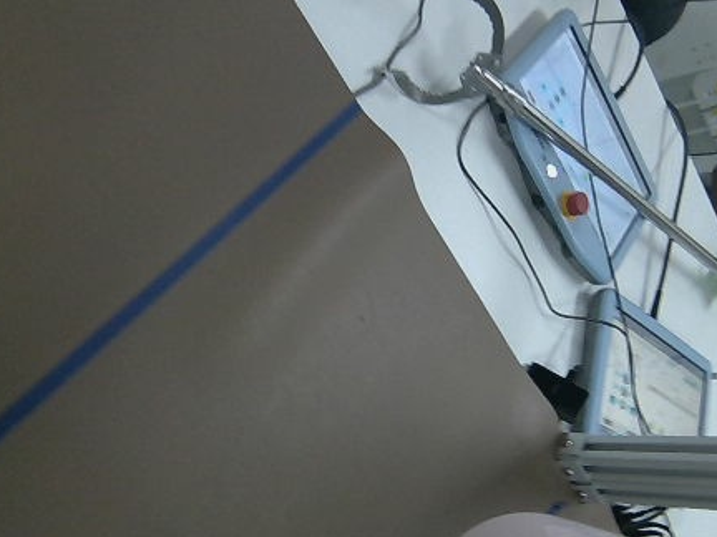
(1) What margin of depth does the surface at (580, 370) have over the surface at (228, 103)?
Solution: 0.360 metres
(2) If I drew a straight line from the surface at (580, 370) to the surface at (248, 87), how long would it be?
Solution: 0.530 metres
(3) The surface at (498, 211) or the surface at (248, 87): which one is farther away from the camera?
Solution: the surface at (498, 211)
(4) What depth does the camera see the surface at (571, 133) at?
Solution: 0.932 metres
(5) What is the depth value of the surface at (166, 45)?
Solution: 0.481 metres
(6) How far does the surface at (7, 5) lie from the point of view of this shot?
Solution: 0.419 metres
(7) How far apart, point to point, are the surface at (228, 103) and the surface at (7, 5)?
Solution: 0.137 metres
